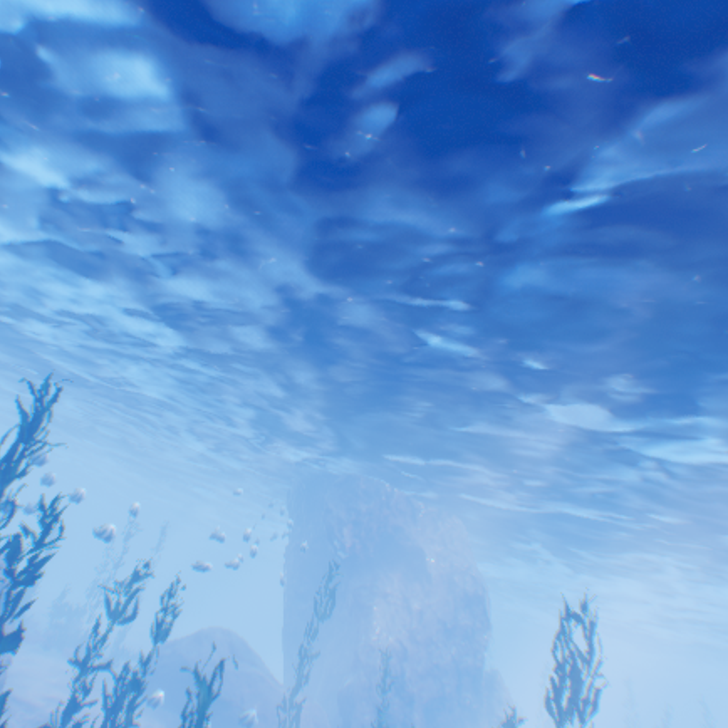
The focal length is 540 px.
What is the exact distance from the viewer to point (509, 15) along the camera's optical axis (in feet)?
22.1

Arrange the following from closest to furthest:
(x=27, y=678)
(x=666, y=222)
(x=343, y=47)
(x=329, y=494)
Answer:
1. (x=343, y=47)
2. (x=666, y=222)
3. (x=27, y=678)
4. (x=329, y=494)

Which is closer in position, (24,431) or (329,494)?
(24,431)

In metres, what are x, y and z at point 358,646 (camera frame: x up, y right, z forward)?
(-12.25, -0.41, 23.79)

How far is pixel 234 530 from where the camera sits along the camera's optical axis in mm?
74713

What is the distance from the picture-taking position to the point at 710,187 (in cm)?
842

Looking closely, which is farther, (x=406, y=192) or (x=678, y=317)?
(x=678, y=317)

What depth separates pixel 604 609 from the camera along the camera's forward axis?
46371mm

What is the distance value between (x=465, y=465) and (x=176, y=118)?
17568mm

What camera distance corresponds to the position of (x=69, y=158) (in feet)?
35.6

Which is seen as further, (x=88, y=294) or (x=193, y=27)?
(x=88, y=294)

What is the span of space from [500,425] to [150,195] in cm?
1268

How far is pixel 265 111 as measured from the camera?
8.74 meters

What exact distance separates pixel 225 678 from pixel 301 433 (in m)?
10.9

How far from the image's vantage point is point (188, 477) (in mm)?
44184

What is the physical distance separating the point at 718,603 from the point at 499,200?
110 feet

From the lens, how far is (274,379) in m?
19.5

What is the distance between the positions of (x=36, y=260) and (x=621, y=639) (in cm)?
6749

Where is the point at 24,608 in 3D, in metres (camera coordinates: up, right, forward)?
(-4.51, -6.31, 9.38)

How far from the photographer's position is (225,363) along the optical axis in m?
19.2

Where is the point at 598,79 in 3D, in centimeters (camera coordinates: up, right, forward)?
(371, 298, 727)

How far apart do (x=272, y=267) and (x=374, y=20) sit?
6656mm

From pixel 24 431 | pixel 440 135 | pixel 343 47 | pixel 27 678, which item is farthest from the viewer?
pixel 27 678
